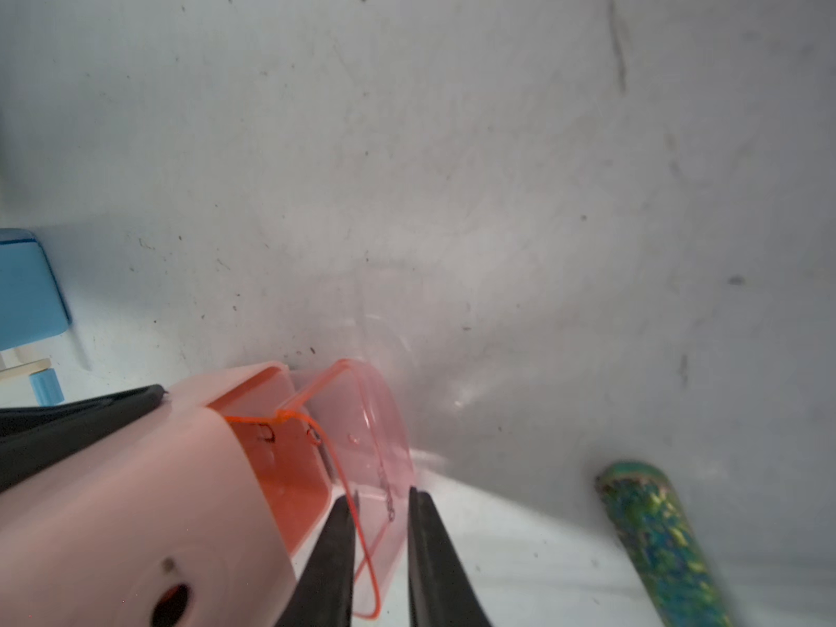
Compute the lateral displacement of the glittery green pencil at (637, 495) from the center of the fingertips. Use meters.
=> right by 0.056
